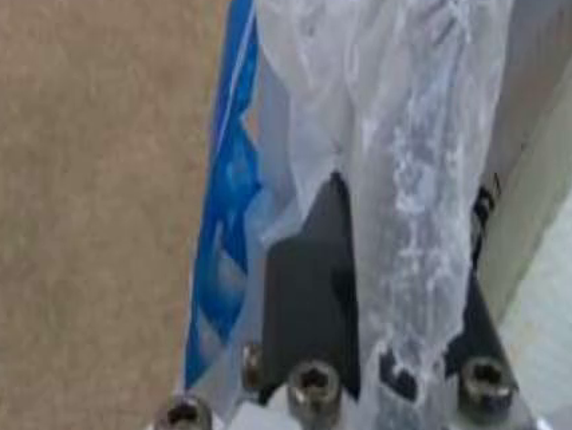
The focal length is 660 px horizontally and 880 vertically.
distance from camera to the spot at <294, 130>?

It's roughly 0.145 m from the lens.

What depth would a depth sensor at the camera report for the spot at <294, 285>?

Somewhere near 0.120 m.

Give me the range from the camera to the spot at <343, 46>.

Around 0.130 m.

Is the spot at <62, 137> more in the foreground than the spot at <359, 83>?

No.

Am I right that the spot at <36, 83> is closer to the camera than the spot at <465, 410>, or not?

No.

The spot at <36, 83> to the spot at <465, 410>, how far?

Approximately 0.410 m.

